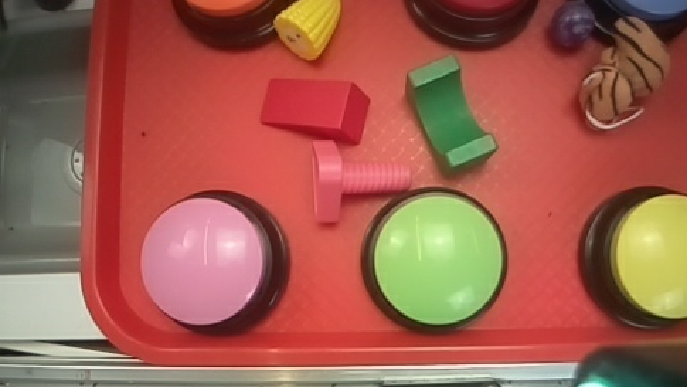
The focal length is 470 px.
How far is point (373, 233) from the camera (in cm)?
27.3
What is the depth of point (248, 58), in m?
0.293
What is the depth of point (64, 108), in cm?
30.6
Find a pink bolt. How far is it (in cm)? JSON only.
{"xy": [350, 179], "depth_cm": 26.9}
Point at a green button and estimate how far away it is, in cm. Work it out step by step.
Pixel: (434, 257)
Opposite edges: (361, 260), (506, 260)
Apparent size = 506 - 361 = 145 px
Actual size ≈ 8.2 cm
Distance from the camera = focal length * actual size / apparent size = 470 * 8.2 / 145 = 26.6 cm
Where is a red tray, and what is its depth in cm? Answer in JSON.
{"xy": [536, 206], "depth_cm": 29.2}
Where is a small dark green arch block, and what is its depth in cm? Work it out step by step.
Pixel: (452, 114)
Opposite edges: (426, 66), (472, 164)
Apparent size = sqrt((472 - 426)^2 + (164 - 66)^2) = 108 px
Actual size ≈ 6.2 cm
Distance from the camera = focal length * actual size / apparent size = 470 * 6.2 / 108 = 27.0 cm
